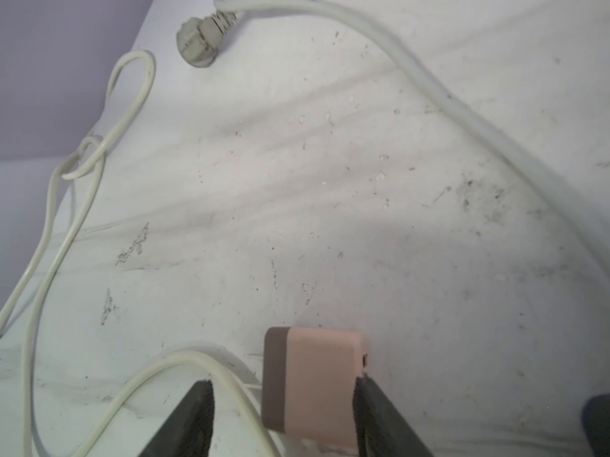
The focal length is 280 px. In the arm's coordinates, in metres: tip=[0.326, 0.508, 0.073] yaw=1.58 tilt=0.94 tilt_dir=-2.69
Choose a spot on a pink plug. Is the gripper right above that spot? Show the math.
Pink plug: pixel (312, 385)
Where the gripper would land: (309, 383)
Gap right in the image: about 0.002 m
Gap up in the image: about -0.001 m
Image right, in the arm's axes = (cos(yaw), sin(yaw)) = (cos(1.58), sin(1.58)) = (-0.009, 1.000)
Image up, in the arm's axes = (-sin(yaw), cos(yaw)) = (-1.000, -0.009)
Move = gap right * image right + gap up * image up = 0.002 * (-0.009, 1.000) + (-0.001) * (-1.000, -0.009) = (0.001, 0.002) m
New position = tip + move = (0.326, 0.508) + (0.001, 0.002) = (0.327, 0.510) m
Distance to move = sqrt(0.001^2 + 0.002^2) = 0.002 m
Lined up (within 0.02 m)? 0.002 < 0.02, so yes
